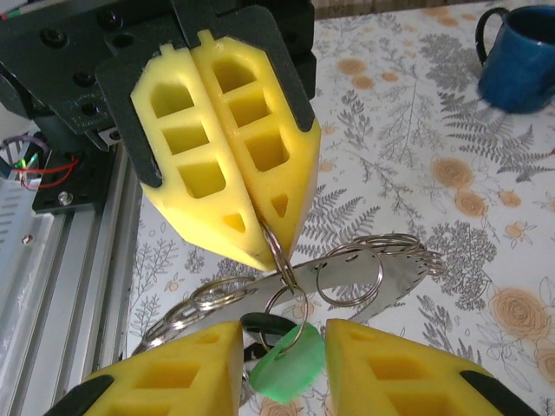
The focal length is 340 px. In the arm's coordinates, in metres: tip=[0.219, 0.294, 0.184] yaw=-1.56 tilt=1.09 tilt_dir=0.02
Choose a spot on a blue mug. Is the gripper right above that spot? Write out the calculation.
Blue mug: pixel (517, 80)
Going straight down, the gripper lands at: (285, 351)
Gap right in the image ~ 0.257 m
Gap up in the image ~ 0.301 m
Image right, in the arm's axes = (cos(yaw), sin(yaw)) = (cos(-1.56), sin(-1.56)) = (0.011, -1.000)
Image up, in the arm's axes = (-sin(yaw), cos(yaw)) = (1.000, 0.011)
Move = gap right * image right + gap up * image up = 0.257 * (0.011, -1.000) + 0.301 * (1.000, 0.011) = (0.304, -0.254) m
Goal = tip + move = (0.219, 0.294) + (0.304, -0.254) = (0.523, 0.040) m
Length of the move = sqrt(0.304**2 + (-0.254)**2) = 0.396 m
Lined up (within 0.02 m)? 0.396 >= 0.02, so no
